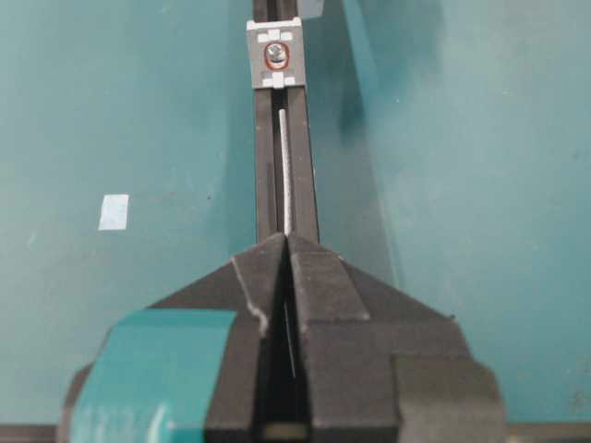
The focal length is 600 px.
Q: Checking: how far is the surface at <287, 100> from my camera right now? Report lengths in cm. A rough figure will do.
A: about 22 cm
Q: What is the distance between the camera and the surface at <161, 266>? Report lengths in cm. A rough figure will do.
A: about 22 cm
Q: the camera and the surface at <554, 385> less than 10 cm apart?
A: no
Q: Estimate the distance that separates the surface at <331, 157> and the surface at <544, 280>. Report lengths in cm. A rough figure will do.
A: about 10 cm
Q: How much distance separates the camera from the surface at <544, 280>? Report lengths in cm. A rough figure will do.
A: about 22 cm
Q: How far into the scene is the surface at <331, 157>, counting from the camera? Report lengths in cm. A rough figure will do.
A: about 25 cm
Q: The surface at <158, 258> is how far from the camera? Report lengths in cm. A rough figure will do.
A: about 23 cm
